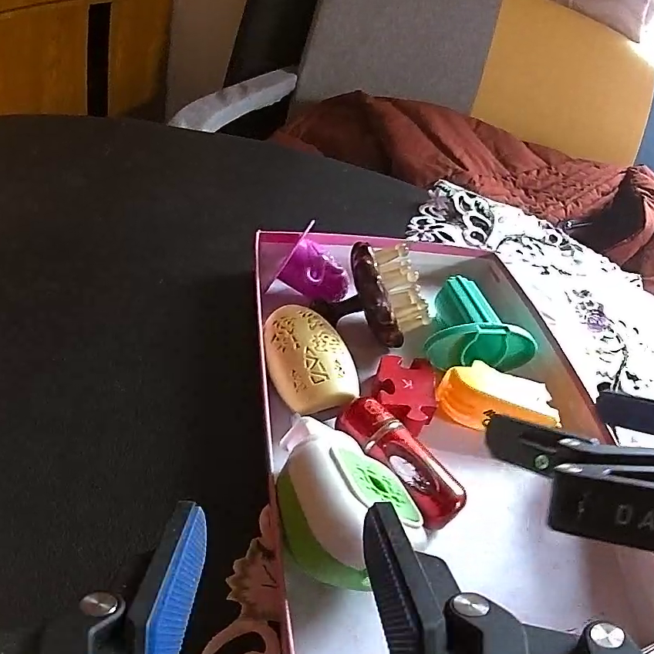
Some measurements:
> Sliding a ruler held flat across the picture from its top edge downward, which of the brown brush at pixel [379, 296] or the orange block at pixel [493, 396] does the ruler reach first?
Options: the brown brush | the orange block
the brown brush
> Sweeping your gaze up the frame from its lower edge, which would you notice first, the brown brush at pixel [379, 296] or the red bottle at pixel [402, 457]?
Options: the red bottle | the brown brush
the red bottle
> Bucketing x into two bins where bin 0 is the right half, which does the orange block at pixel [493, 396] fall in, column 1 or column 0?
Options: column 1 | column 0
column 0
